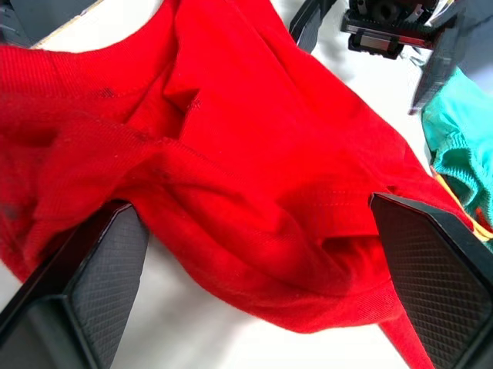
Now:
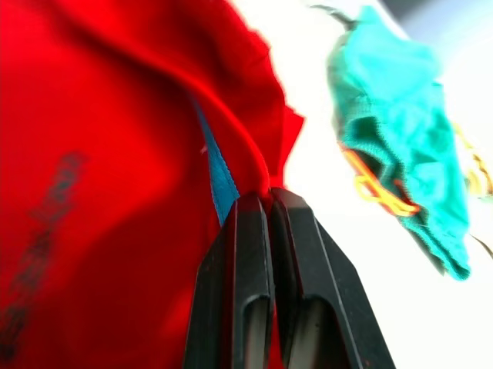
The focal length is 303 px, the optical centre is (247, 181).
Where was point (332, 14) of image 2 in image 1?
[420, 66]
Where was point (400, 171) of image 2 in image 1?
[484, 199]
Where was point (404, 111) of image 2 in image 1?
[491, 150]
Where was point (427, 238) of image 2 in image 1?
out of view
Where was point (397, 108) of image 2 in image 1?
[485, 147]
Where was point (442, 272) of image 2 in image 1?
out of view
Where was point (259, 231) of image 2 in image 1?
on the gripper
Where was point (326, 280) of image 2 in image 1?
on the gripper
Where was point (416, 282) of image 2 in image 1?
out of view
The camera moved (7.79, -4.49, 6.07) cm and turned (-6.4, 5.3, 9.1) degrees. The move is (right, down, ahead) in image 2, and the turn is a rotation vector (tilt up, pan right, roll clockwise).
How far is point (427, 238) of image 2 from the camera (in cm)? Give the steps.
In image 1: out of view, so can't triangulate
Depth by eye ~ 27.7 cm
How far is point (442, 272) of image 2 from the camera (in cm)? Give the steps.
In image 1: out of view, so can't triangulate
Depth by eye ~ 27.7 cm
